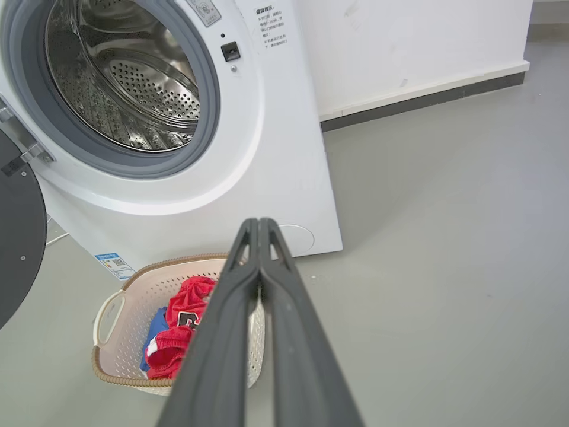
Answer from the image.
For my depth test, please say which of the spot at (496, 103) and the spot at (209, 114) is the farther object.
the spot at (496, 103)
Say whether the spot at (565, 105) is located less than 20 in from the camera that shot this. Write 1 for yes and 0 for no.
0
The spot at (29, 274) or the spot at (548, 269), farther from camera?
the spot at (548, 269)
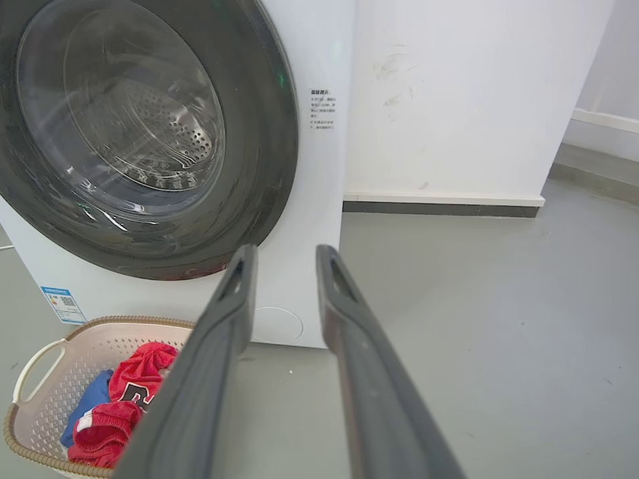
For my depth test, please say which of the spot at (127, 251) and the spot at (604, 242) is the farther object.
the spot at (604, 242)
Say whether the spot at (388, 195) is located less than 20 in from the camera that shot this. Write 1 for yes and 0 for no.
0
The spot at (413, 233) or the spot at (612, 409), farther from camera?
the spot at (413, 233)
